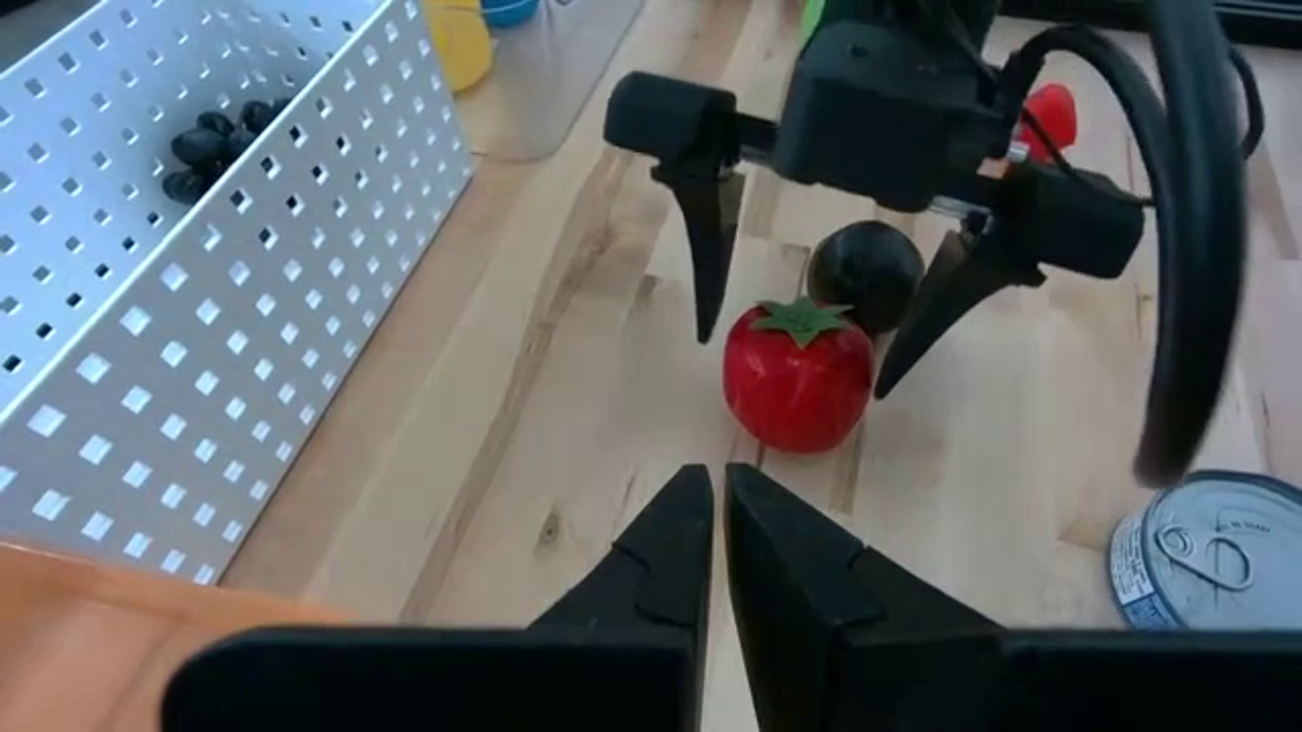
Prompt: How wide do my fingers need to spread to hold the red tomato at (x=798, y=352)?
Response: 6.1cm

Prompt: Of the two, the white perforated basket and the dark round fruit at (x=865, y=263), which one is farther back?
Response: the dark round fruit

Prompt: Can you tell how far the red tomato at (x=798, y=352) is from the camera?
Response: 26.7cm

